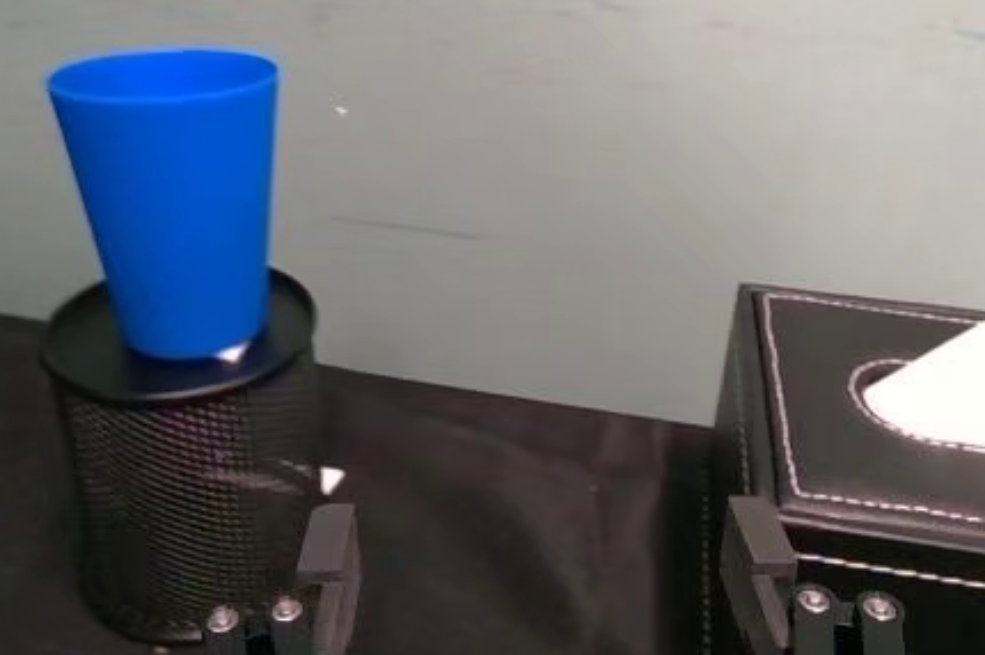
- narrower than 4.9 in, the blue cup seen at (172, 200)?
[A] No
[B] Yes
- [B]
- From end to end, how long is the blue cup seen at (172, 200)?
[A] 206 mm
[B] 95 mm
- [B]
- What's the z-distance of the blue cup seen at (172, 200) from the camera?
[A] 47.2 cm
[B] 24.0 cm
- [B]
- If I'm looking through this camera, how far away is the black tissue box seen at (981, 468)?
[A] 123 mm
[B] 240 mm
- [B]
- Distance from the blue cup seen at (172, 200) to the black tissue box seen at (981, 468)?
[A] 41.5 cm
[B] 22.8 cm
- [B]
